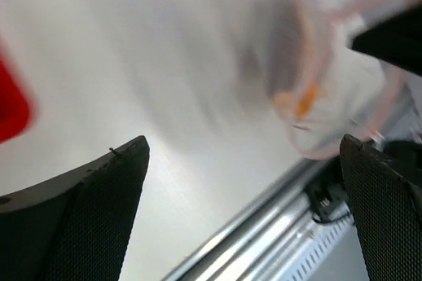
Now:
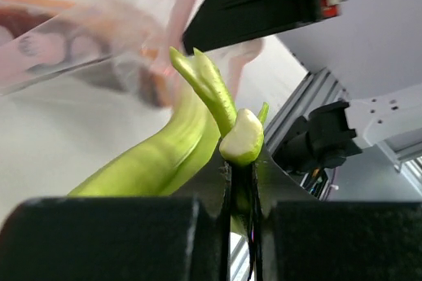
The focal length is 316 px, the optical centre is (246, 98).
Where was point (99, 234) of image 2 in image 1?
on the gripper
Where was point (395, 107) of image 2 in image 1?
out of view
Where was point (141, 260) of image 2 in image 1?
on the gripper
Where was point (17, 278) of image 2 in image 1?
on the gripper
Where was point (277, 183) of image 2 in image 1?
on the gripper
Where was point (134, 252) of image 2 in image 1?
on the gripper
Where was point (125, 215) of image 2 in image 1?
on the gripper
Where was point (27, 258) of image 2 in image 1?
on the gripper
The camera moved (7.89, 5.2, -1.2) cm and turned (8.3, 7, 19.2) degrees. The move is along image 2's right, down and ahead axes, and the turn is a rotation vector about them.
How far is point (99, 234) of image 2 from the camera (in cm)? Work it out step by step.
In image 1: it moves with the camera, so can't triangulate
Depth ≈ 3.1 cm
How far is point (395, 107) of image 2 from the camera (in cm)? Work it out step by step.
In image 1: out of view, so can't triangulate
Depth ≈ 42.9 cm
